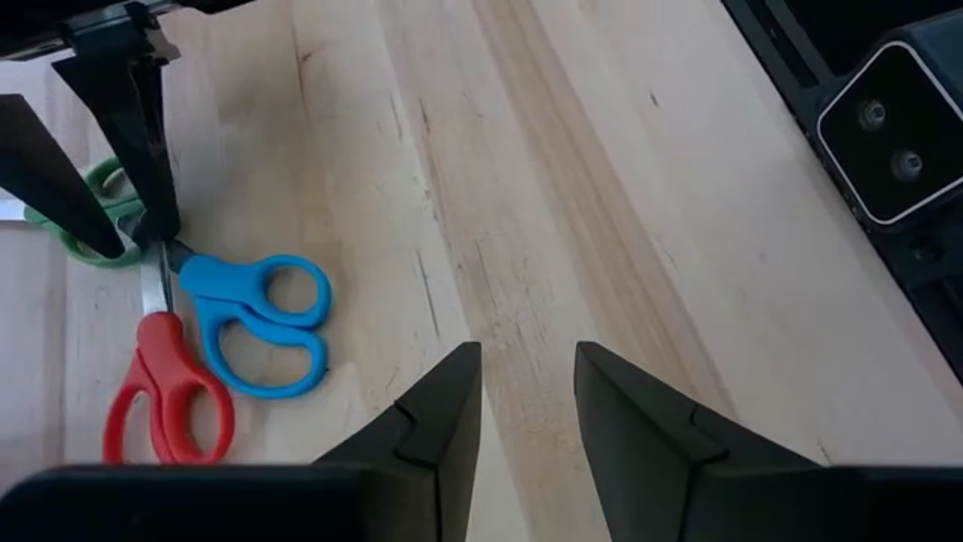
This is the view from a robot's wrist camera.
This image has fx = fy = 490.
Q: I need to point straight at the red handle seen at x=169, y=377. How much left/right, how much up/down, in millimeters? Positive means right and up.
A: (-134, -46)
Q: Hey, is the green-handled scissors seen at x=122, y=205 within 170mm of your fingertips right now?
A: No
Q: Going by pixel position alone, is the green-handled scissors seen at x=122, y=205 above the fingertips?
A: Yes
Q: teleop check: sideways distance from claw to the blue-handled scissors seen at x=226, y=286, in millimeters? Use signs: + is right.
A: -116
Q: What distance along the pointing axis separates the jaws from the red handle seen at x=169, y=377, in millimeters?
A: 67
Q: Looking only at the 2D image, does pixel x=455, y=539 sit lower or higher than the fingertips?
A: Lower
